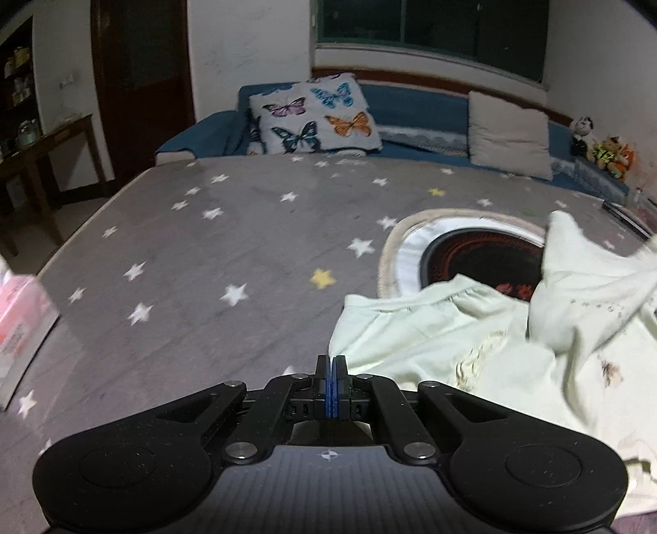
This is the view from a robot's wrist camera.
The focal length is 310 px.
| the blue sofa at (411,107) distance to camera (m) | 1.54 |
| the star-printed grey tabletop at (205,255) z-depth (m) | 0.29 |
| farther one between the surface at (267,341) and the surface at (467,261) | surface at (467,261) |
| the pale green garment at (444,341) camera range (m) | 0.19 |
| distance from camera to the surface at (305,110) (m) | 1.36 |
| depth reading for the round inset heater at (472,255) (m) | 0.31 |
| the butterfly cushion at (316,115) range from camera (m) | 1.36 |
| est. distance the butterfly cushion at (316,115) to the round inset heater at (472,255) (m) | 1.36 |
